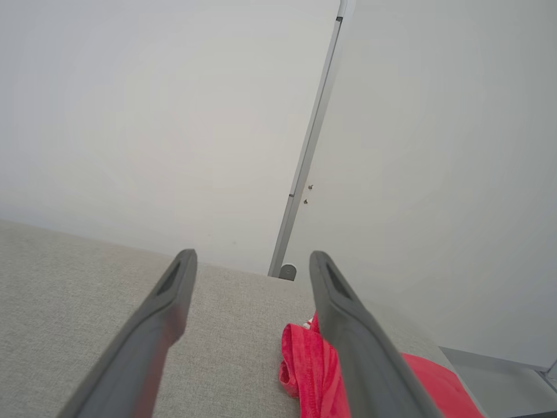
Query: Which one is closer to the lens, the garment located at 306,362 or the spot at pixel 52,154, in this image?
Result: garment located at 306,362
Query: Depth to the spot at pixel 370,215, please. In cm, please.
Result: 65.5
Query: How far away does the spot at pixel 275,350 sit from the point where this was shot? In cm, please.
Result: 31.6
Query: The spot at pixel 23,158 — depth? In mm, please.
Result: 473
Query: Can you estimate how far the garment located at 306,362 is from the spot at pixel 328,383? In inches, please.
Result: 1.0
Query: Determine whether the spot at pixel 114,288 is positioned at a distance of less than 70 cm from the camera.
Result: yes
